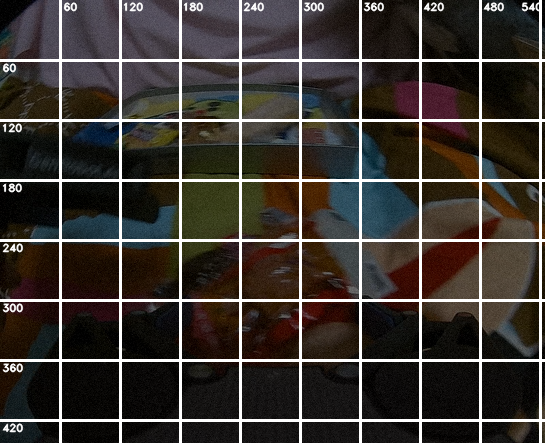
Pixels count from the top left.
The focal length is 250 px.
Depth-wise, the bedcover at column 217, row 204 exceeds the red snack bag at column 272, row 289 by 7 cm.
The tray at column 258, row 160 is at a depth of 23 cm.
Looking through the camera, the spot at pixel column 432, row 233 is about 17 cm away.
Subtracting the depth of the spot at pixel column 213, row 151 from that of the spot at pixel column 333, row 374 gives -16 cm.
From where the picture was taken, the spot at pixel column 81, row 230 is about 20 cm away.
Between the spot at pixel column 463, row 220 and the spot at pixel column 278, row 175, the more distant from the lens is the spot at pixel column 278, row 175.
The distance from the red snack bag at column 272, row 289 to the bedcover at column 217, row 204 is 10 cm.
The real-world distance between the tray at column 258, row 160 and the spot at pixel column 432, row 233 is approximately 17 cm.
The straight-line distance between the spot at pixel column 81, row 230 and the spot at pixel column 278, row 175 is 21 cm.
